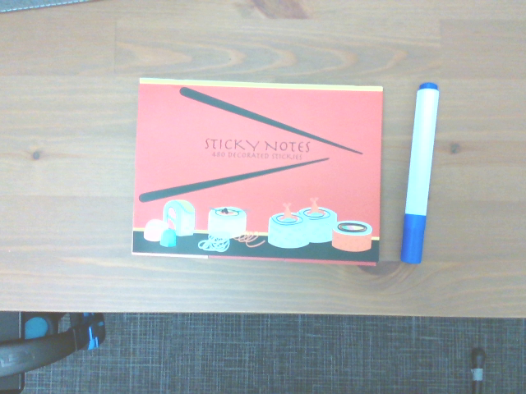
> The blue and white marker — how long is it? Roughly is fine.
0.13 m
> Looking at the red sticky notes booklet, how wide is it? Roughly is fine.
0.18 m
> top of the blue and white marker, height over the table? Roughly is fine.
0.02 m
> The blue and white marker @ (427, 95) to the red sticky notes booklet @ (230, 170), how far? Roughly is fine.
0.15 m
